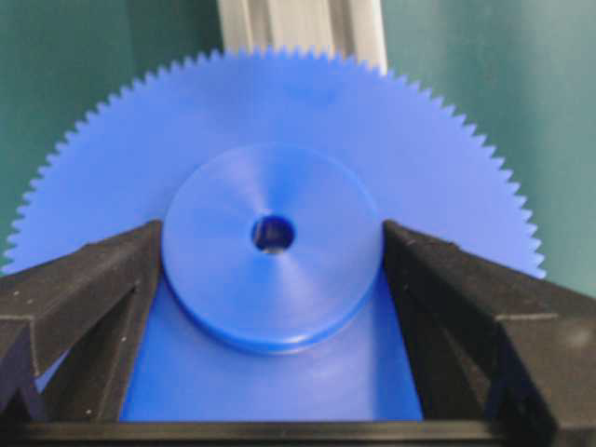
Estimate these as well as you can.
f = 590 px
| point (547, 333)/point (211, 222) closer to camera | point (547, 333) |
| point (305, 219) distance from viewpoint | 16.8 centimeters |
| point (119, 188) z-depth | 17.9 centimeters |
| 3D distance between point (420, 224) and point (499, 28) | 9.4 centimeters |
| point (411, 134) depth | 18.2 centimeters |
| distance from camera to point (499, 28) | 21.8 centimeters |
| point (420, 224) z-depth | 17.2 centimeters |
